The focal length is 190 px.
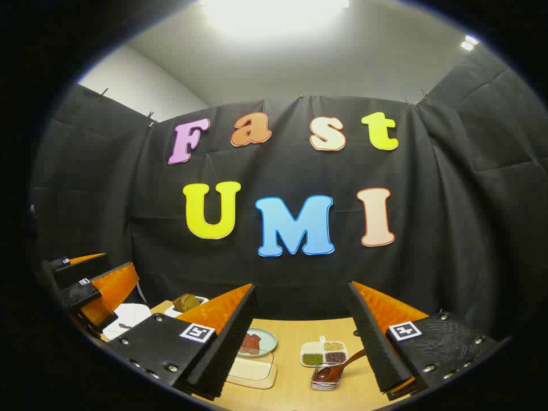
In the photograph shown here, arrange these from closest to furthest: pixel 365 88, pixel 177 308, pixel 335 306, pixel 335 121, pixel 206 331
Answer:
pixel 206 331 < pixel 177 308 < pixel 335 306 < pixel 335 121 < pixel 365 88

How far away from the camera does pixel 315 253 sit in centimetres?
76.7

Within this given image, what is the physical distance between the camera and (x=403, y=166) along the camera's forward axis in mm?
772

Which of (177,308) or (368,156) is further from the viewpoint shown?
(368,156)

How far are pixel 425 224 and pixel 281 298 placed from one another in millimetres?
807

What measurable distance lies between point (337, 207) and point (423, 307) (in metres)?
0.76

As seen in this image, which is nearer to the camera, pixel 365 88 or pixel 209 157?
pixel 209 157

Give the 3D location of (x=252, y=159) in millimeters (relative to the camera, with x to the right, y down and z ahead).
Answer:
(-112, -255, 880)

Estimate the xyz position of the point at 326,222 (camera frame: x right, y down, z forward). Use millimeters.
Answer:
(231, 87, 785)

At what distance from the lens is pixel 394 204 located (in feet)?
2.45

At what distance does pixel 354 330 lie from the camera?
19.58 inches

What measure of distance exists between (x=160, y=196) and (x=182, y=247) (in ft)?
1.16

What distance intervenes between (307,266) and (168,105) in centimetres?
263.1

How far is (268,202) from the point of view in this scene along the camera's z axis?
832 millimetres

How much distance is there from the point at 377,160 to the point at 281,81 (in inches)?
77.37

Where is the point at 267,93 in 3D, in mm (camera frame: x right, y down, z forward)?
(-159, -1778, 2143)

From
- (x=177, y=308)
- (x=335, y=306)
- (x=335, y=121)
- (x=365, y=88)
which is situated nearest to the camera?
(x=177, y=308)

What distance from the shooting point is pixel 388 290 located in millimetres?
664

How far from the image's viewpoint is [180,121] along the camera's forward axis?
995mm

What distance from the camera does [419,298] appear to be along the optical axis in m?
0.57

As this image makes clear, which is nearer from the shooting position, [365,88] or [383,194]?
[383,194]

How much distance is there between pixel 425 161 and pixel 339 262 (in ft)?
2.54

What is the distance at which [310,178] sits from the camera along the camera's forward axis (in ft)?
2.73
